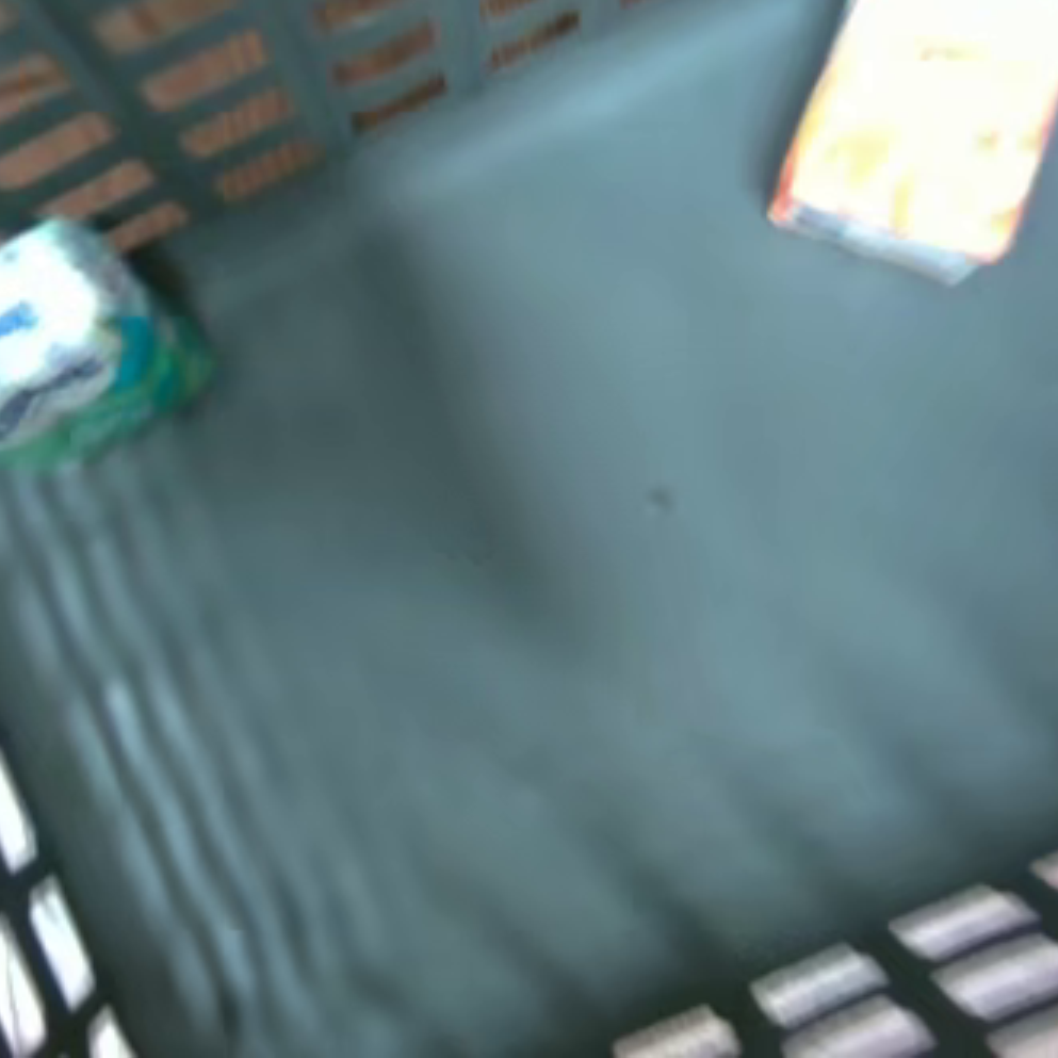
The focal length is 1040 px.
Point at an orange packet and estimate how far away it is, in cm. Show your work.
Position in the image: (957, 49)
Edge pixels: (834, 52), (1052, 126)
Apparent span = √((1052 - 834)² + (126 - 52)²) = 230 px
Physical span ≈ 5.4 cm
Depth = focal length · physical span / apparent span = 1040 · 5.4 / 230 = 24.4 cm
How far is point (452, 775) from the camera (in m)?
0.274
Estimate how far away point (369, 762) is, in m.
0.276
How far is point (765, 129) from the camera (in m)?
0.272
